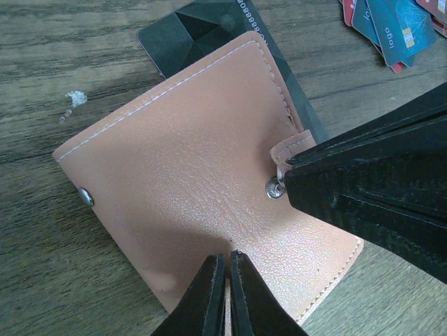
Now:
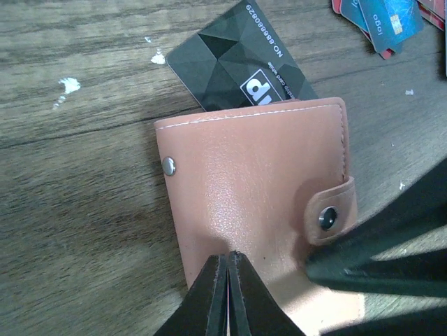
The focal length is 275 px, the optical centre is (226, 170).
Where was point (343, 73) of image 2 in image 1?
[352, 86]
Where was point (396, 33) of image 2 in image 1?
[408, 46]
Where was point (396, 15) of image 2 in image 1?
[408, 28]
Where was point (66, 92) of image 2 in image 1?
[73, 105]
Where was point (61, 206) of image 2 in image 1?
[64, 220]
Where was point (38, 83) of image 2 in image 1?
[45, 96]
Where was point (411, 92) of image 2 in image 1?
hidden
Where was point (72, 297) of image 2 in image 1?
[73, 312]
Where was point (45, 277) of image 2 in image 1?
[47, 292]
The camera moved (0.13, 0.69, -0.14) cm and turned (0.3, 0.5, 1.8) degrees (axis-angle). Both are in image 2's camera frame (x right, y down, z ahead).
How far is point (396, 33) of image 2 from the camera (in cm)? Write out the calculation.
Match in image 1: (408, 46)
Lens distortion: small
With the camera's turn undone = (408, 46) rotated by (-0.3, -0.5, -1.8) degrees = (400, 43)
Disparity in y = 43 - 33 = 10 px
Pixels from centre = 43 - 170 = -127 px
Depth = (focal length * move down - pixels from centre * move ahead) / disparity = (275 * 0.69 - (-127) * (-0.14)) / 10 = (189.75 - 17.78) / 10 = 171.97 / 10 = 17.2 cm
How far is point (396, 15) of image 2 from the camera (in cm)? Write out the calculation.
Match in image 1: (408, 28)
Lens distortion: small
With the camera's turn undone = (408, 28) rotated by (-0.3, -0.5, -1.8) degrees = (400, 25)
Disparity in y = 25 - 15 = 10 px
Pixels from centre = 25 - 170 = -145 px
Depth = (focal length * move down - pixels from centre * move ahead) / disparity = (275 * 0.69 - (-145) * (-0.14)) / 10 = (189.75 - 20.3) / 10 = 169.45 / 10 = 16.9 cm
